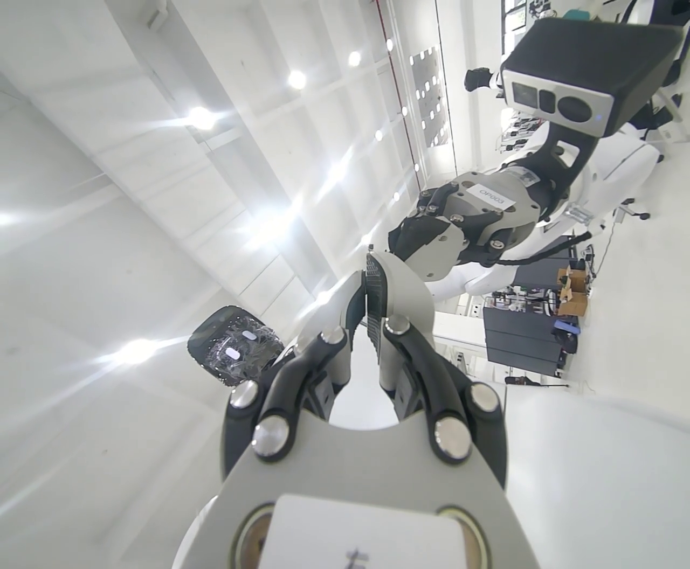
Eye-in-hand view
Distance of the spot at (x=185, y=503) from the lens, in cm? 396.6 centimetres
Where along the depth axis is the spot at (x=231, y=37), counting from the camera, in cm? 383.1 centimetres
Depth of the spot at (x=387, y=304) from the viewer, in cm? 9.9 centimetres
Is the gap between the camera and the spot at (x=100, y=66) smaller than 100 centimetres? no
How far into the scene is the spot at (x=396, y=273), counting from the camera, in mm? 105 millimetres
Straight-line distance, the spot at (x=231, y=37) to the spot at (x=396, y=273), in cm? 563.6 centimetres
